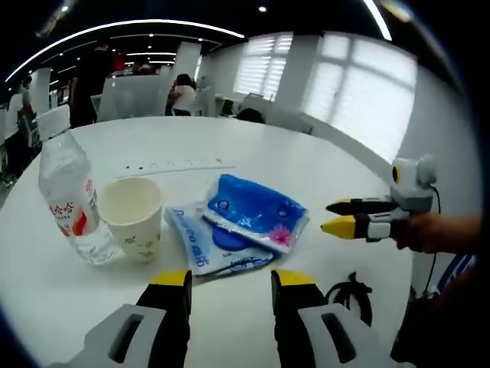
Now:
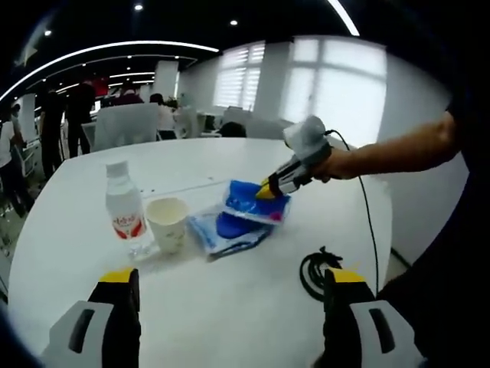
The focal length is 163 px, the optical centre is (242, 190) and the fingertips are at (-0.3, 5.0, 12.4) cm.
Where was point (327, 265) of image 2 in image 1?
[354, 297]
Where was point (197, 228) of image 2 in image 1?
[182, 229]
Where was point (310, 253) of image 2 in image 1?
[340, 281]
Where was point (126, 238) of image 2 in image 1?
[70, 237]
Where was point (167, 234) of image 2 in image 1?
[126, 237]
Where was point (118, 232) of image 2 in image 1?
[59, 226]
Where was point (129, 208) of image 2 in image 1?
[66, 193]
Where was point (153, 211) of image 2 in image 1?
[106, 201]
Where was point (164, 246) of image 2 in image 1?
[129, 252]
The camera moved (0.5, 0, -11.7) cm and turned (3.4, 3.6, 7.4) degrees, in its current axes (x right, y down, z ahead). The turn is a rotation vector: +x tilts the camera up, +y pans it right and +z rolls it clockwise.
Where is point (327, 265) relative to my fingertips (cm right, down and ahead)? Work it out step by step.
Same point in image 1: (354, 297)
Lens distortion: too large to triangulate
Estimated depth ≈ 26.7 cm
Right of the camera ≈ 16.9 cm
Down from the camera ≈ 14.8 cm
From the fingertips = (right, down, depth) - fingertips = (16.9, 14.8, 26.7) - (-0.3, 5.0, 12.4) = (17.2, 9.8, 14.3) cm
Is that point where the fingertips would close? no
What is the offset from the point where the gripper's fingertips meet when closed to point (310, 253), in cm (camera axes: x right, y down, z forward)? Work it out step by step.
Same point in image 1: (340, 281)
Lens distortion: too large to triangulate
Estimated depth ≈ 29.5 cm
Right of the camera ≈ 14.0 cm
Down from the camera ≈ 12.8 cm
From the fingertips = (right, down, depth) - fingertips = (14.0, 12.8, 29.5) - (-0.3, 5.0, 12.4) = (14.3, 7.8, 17.1) cm
Is that point where the fingertips would close? no
